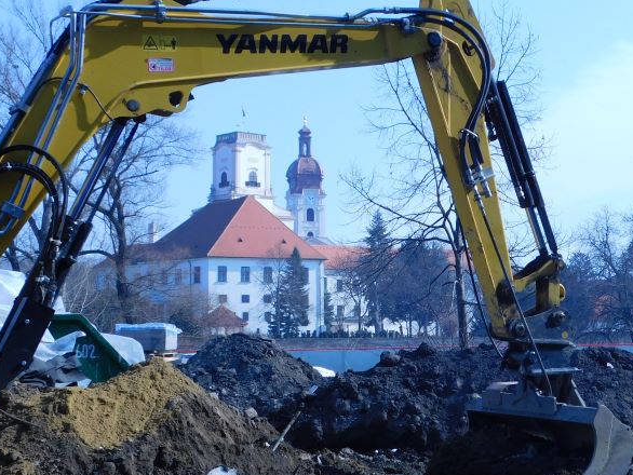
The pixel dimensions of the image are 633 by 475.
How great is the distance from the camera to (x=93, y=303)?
42.6m

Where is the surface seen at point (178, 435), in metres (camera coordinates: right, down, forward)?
(-1.40, 2.01, 10.42)

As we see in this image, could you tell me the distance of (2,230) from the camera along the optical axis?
5810mm

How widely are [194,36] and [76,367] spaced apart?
788cm

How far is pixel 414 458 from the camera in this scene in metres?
12.1

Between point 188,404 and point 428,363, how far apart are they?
4800 mm

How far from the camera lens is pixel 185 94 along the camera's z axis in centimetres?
646

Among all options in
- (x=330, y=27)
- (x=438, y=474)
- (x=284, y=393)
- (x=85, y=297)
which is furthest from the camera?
(x=85, y=297)

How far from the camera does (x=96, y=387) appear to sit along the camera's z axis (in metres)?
10.8

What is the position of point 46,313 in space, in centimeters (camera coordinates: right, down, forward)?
(-152, 43, 580)

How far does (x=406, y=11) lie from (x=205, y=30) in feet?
5.33

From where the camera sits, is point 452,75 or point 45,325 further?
point 452,75

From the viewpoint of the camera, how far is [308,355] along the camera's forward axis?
2574cm

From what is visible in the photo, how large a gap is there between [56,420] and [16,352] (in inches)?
177

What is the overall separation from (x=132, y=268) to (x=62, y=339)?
27786 mm

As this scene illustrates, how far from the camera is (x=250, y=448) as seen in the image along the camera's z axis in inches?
430

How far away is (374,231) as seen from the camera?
2637 centimetres

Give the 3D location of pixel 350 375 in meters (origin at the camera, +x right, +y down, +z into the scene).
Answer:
(0.48, 1.96, 14.46)

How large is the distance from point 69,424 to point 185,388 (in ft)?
5.02

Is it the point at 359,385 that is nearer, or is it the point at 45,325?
the point at 45,325

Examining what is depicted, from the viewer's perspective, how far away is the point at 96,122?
6114 mm

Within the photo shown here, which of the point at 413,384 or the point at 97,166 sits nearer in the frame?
the point at 97,166

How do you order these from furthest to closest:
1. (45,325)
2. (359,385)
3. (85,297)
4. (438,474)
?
(85,297) > (359,385) > (438,474) > (45,325)
